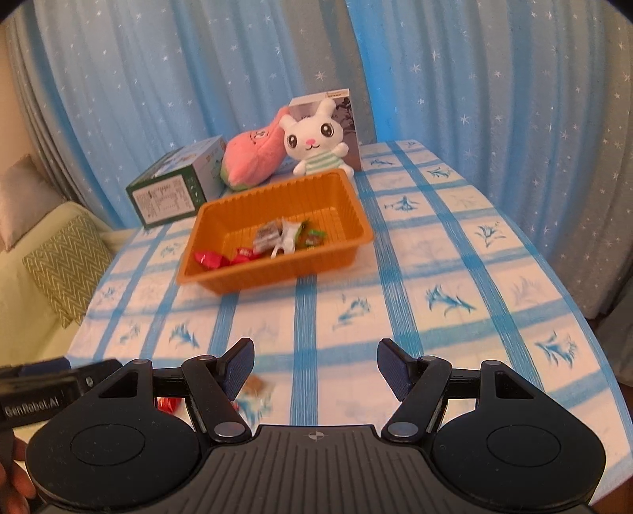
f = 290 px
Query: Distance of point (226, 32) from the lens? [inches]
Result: I'd say 24.5 inches.
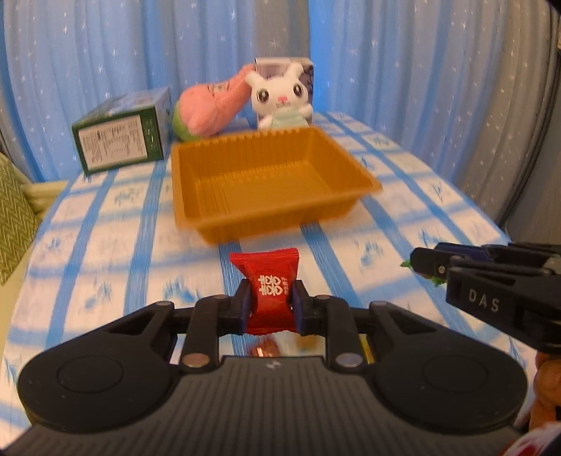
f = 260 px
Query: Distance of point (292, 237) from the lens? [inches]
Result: I'd say 13.7 inches.
